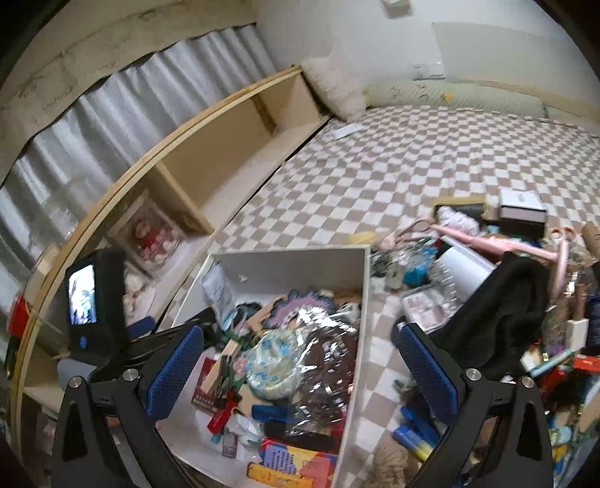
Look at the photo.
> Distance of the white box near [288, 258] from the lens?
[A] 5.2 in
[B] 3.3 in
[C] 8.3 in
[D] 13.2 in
[D]
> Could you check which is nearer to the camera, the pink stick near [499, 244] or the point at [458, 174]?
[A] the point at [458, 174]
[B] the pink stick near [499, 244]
[B]
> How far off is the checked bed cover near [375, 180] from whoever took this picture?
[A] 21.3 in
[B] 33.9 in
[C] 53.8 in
[A]
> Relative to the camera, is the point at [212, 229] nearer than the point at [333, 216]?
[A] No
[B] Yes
[A]
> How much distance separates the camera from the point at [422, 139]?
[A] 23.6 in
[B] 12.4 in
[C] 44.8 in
[A]
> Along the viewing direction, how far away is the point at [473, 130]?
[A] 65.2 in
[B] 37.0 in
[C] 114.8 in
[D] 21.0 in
[D]
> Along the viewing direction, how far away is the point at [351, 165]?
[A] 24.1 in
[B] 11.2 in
[A]
